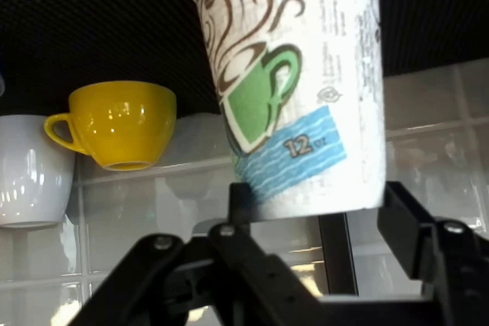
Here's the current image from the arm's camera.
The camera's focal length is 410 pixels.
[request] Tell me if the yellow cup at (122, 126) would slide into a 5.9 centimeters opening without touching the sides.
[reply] No.
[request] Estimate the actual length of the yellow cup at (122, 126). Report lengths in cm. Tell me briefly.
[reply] I make the yellow cup at (122, 126) about 11.3 centimeters.
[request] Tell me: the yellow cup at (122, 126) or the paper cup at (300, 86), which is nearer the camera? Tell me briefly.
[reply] It looks like the paper cup is nearer.
